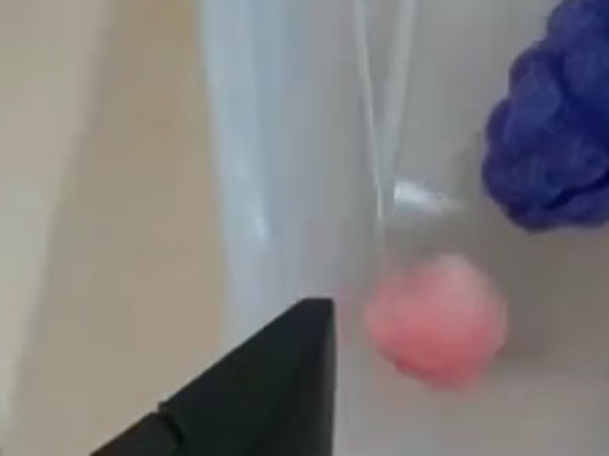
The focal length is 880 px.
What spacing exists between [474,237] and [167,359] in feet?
0.264

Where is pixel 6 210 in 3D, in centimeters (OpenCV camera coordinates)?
(-7.3, -0.5, 22.9)

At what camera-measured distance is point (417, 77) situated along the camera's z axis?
0.674 feet

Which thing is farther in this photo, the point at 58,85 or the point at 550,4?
the point at 58,85

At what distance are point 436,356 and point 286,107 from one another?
0.071 metres

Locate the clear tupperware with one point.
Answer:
(237, 104)

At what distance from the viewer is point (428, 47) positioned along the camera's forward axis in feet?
0.672

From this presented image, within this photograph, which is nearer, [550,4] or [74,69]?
[550,4]

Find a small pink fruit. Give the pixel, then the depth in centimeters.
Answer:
[436,318], 17.9 centimeters

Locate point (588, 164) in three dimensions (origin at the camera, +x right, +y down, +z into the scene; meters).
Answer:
(0.054, -0.012, 0.162)

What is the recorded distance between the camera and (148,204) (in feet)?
0.725

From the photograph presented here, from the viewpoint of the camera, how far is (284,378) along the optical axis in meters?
0.082

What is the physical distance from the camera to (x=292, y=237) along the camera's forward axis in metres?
0.213

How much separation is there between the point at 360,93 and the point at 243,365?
0.429 ft

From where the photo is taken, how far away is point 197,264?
0.219 meters

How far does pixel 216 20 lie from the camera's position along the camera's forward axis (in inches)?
8.49

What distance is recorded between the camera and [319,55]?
210 millimetres

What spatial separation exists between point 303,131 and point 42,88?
0.220 ft
